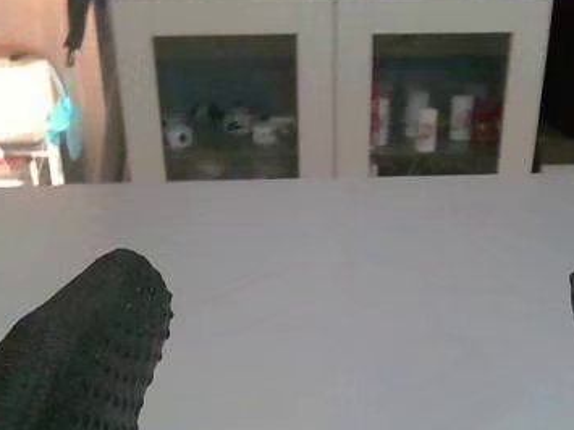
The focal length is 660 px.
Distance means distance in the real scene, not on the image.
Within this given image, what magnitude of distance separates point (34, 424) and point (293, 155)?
3.348 feet

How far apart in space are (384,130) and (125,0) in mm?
448

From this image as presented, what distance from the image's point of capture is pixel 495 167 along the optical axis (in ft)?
3.585

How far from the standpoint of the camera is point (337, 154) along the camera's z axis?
42.12 inches

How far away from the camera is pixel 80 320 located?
0.077 m

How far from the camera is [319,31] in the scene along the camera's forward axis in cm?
100.4

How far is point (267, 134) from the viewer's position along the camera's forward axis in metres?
1.085

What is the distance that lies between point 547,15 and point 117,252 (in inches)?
41.44

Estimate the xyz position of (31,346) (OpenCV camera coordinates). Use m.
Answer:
(-0.028, 0.015, 0.073)

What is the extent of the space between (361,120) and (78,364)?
100.6cm

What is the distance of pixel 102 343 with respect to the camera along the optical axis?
0.250 feet

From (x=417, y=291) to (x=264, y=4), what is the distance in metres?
0.677

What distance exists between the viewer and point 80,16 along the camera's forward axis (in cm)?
126.4

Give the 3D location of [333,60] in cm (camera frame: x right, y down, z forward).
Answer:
(7.2, -23.8, 102.0)

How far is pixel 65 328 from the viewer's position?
0.075 metres

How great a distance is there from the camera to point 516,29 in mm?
1013

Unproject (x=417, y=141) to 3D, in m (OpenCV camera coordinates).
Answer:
(0.220, -0.123, 1.097)
